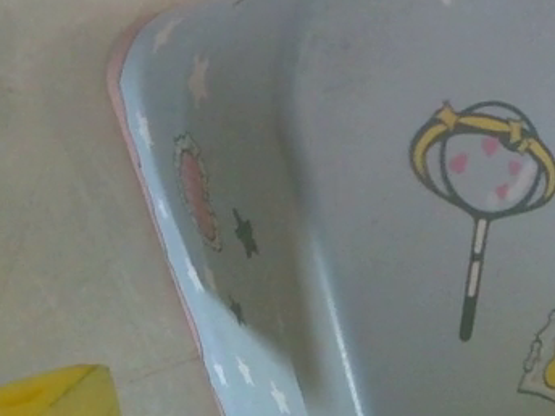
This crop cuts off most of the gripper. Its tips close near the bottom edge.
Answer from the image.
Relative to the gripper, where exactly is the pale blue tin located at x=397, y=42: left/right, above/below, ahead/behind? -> 0.2 cm to the right, 5.5 cm up and 0.8 cm back, gripper frame.
